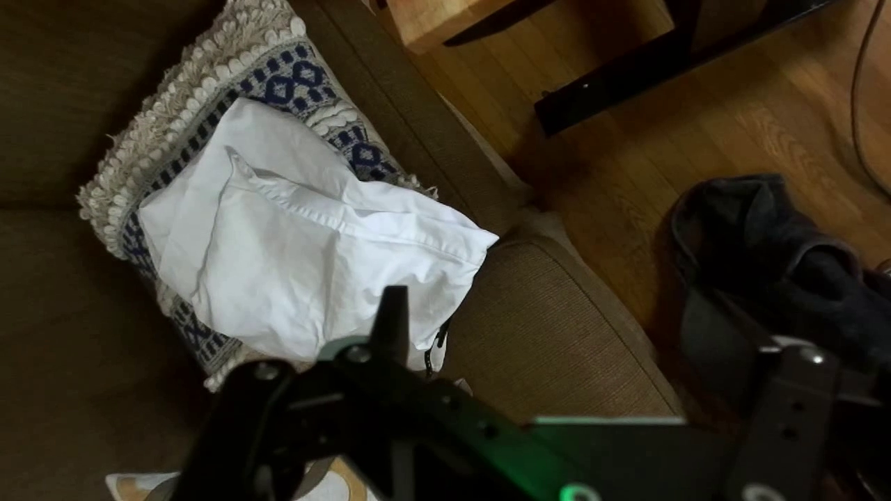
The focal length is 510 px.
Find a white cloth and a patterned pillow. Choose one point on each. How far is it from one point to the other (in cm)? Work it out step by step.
White cloth: at (282, 239), depth: about 56.4 cm
Patterned pillow: at (252, 60), depth: about 61.0 cm
Difference in the image plane: about 22.1 cm
Depth difference = 61.0 - 56.4 = 4.6 cm
Straight-line distance = sqrt(difference in the image plane^2 + depth difference^2) = sqrt(22.1^2 + 4.6^2) = 22.6 cm
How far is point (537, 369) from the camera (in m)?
0.634
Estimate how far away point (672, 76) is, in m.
0.868
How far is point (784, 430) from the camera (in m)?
0.086
